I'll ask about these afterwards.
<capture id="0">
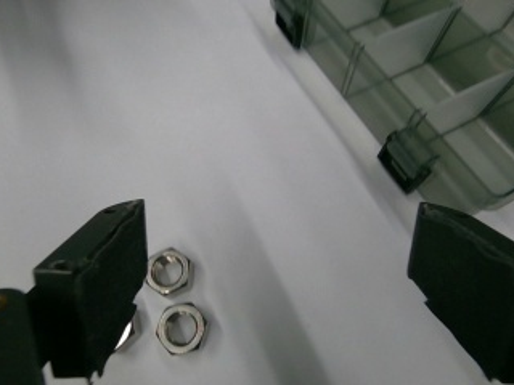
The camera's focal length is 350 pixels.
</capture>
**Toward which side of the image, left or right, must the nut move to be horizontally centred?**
right

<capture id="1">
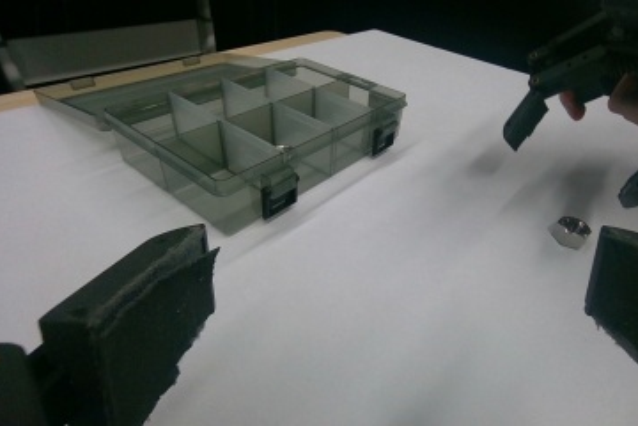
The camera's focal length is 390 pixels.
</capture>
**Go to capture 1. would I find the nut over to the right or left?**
right

